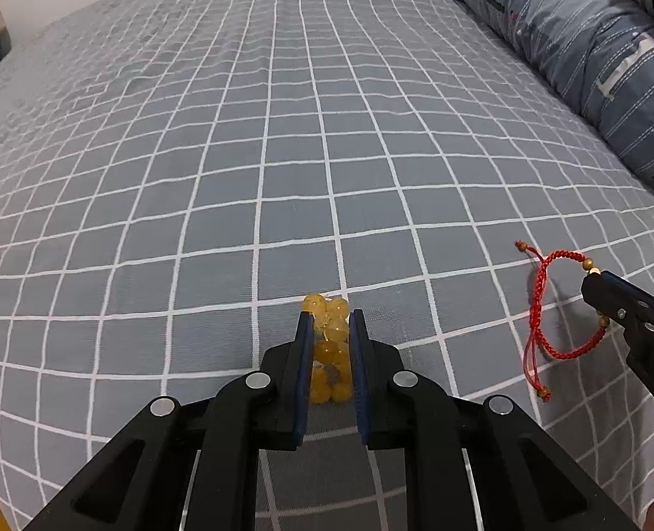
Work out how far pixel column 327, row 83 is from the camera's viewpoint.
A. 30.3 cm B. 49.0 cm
A. 30.3 cm
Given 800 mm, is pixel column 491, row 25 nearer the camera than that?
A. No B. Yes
B. Yes
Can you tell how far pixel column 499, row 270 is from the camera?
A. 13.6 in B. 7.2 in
B. 7.2 in
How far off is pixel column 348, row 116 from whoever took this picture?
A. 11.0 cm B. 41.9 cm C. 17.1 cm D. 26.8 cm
D. 26.8 cm
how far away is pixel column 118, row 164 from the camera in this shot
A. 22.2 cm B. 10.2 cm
A. 22.2 cm
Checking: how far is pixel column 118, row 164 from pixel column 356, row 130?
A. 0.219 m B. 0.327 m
A. 0.219 m
